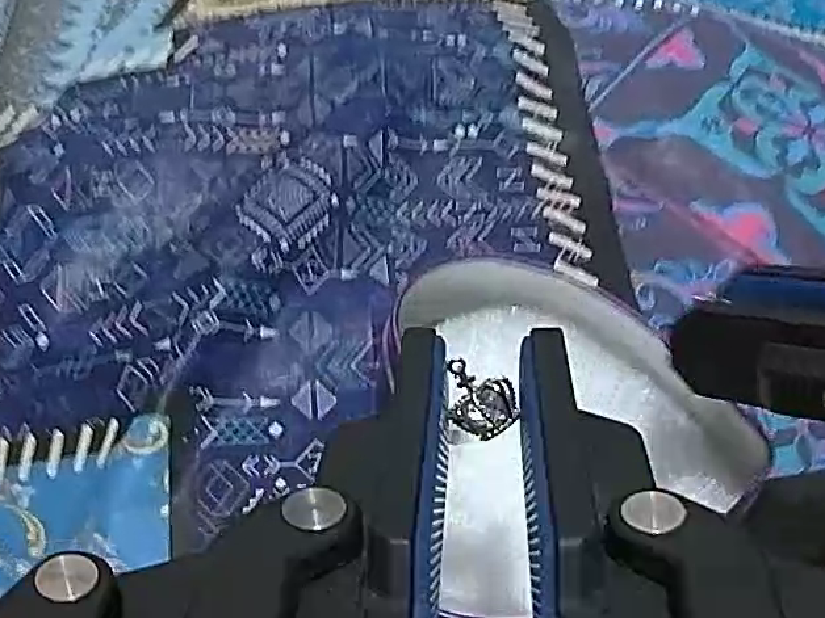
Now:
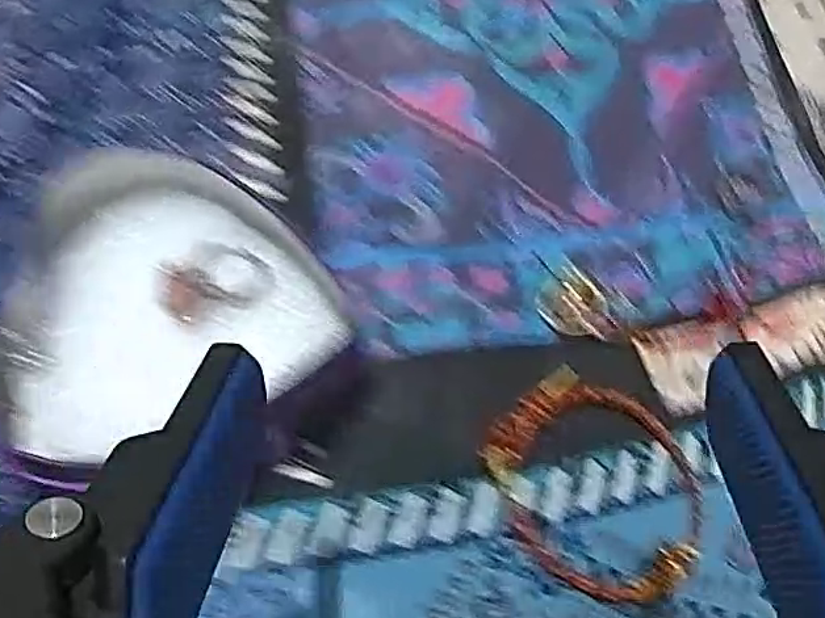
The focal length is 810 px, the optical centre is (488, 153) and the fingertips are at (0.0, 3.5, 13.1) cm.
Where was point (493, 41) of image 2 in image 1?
[785, 172]
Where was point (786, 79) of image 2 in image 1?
out of view
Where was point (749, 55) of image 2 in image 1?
out of view
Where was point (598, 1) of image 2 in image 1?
out of view
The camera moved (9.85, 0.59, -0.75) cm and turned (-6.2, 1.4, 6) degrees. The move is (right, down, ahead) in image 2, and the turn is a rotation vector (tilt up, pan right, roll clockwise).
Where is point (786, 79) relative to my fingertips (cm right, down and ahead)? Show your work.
In image 1: out of view, so can't triangulate
Depth by eye: about 32.5 cm
Right of the camera: about 12.6 cm
Down from the camera: about -3.1 cm
Offset = (right, down, depth) - fingertips = (12.6, -3.1, 32.5) - (0.0, 3.5, 13.1) = (12.6, -6.6, 19.4) cm
Would closing now pinch that exact spot? no
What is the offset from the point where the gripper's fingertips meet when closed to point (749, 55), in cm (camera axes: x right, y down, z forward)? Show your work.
In image 1: out of view, so can't triangulate
Depth by eye: about 32.3 cm
Right of the camera: about 10.9 cm
Down from the camera: about -4.1 cm
Offset = (right, down, depth) - fingertips = (10.9, -4.1, 32.3) - (0.0, 3.5, 13.1) = (10.9, -7.6, 19.2) cm
Would closing now pinch that exact spot? no
